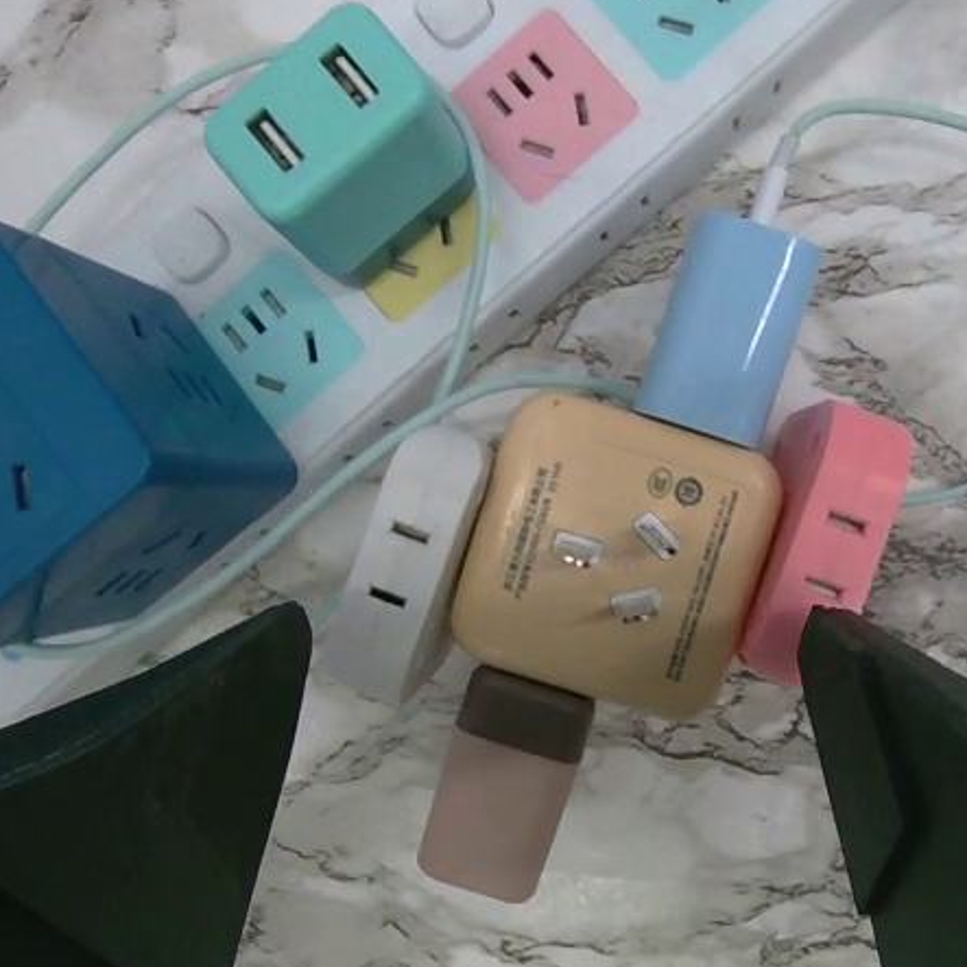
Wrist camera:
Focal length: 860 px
Filling the blank in 'the tan adapter is to the ___ of the blue charger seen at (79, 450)', which word makes it false, right or left?
=> left
Turning the picture 90 degrees anticlockwise into portrait, which half would hold the blue charger, the bottom or top?
=> bottom
Would pulling the tan adapter toward the teal cube plug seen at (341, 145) mean dragging it to the right in the image?
=> no
If a vertical crop line were drawn between the teal cube plug and the pink block seen at (841, 457), which side, left or right, should you keep to retain the teal cube plug?
=> left
With y growing downward, would a filter keeping objects whose y is smaller than the y of the teal cube plug keep the tan adapter?
=> no
